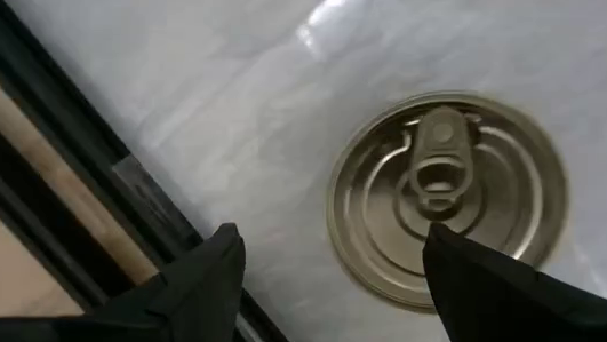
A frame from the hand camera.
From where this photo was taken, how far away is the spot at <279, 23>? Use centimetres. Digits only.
17.6

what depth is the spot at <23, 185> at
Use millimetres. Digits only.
207

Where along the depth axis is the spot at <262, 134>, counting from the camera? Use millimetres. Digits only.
191

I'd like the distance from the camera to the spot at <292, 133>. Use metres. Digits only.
0.189

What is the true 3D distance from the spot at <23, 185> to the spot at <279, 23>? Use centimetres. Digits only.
17.1

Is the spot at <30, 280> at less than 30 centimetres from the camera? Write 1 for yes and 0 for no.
1

